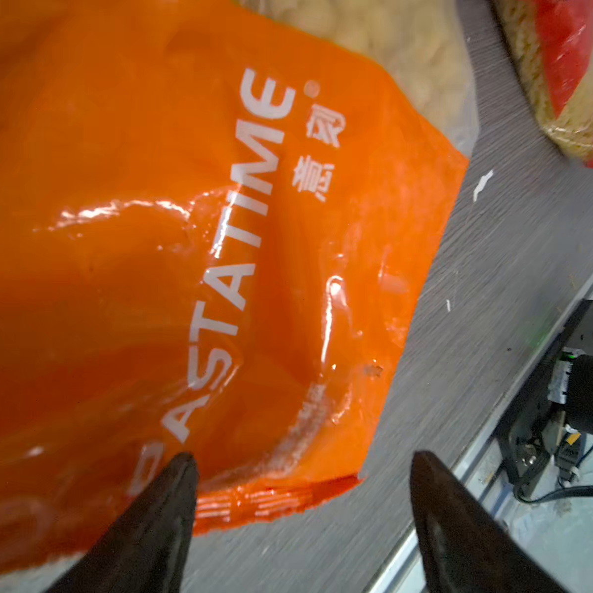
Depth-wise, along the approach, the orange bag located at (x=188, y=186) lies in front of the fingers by 31mm.
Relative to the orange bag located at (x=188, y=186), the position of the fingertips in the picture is lower.
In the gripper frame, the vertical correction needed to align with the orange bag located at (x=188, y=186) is 69mm up.
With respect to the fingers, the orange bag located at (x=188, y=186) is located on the left.
